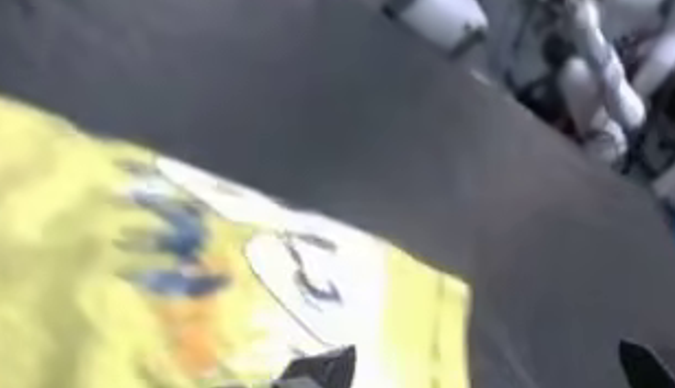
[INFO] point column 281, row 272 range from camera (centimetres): 27.7
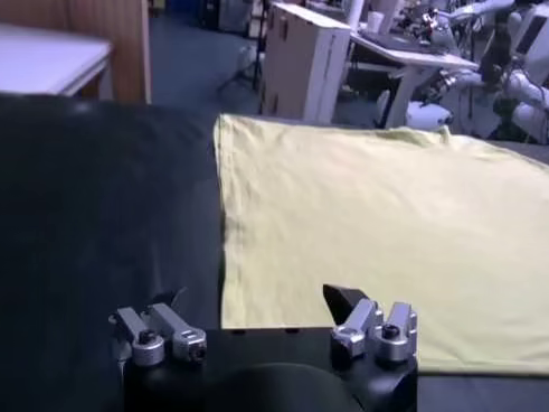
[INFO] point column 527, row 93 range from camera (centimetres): 162.6
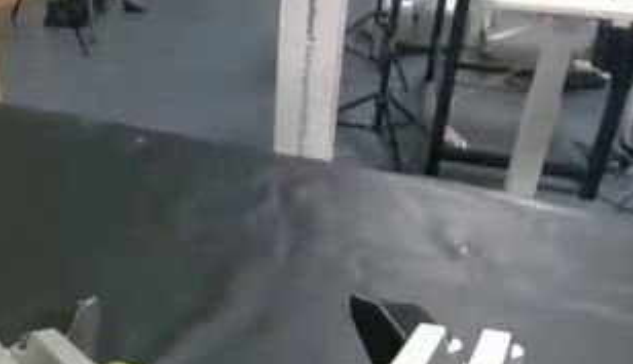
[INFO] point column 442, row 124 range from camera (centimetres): 225.6
